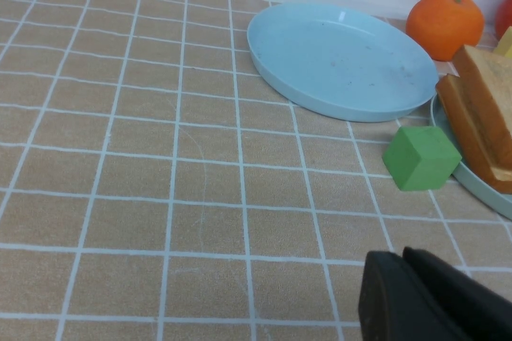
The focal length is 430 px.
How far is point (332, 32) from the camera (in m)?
0.463
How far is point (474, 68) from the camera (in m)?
0.338
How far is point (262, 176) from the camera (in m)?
0.299
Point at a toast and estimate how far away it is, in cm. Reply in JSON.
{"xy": [501, 100], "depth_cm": 31.8}
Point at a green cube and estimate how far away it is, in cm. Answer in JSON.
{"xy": [420, 156], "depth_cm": 29.3}
